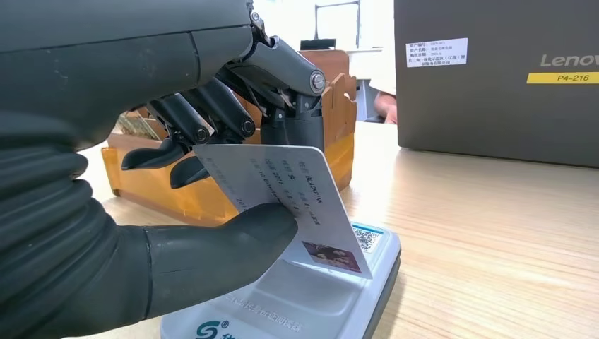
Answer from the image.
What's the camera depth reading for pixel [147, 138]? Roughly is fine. About 269 mm.
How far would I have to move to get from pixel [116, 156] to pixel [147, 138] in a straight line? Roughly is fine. 62 mm
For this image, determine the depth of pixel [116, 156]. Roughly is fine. Its depth is about 304 mm.
